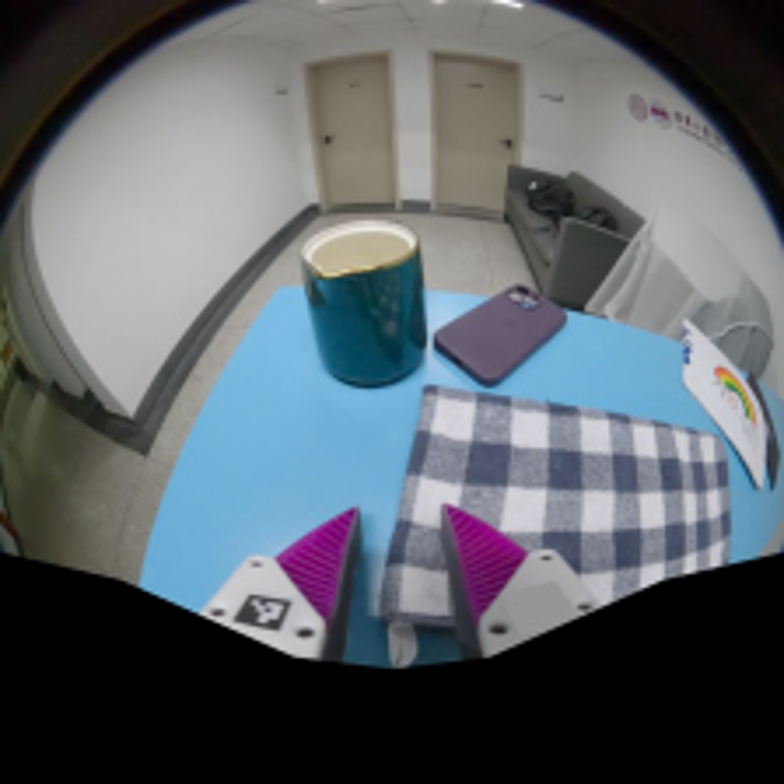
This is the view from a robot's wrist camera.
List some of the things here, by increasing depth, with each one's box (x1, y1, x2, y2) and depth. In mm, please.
1. checkered cloth: [382, 385, 732, 626]; 174 mm
2. teal ceramic mug: [301, 220, 427, 385]; 190 mm
3. purple smartphone: [434, 287, 567, 385]; 299 mm
4. gray sofa: [504, 164, 644, 308]; 1360 mm
5. black bag: [581, 206, 616, 231]; 1501 mm
6. black bag: [528, 178, 574, 228]; 1888 mm

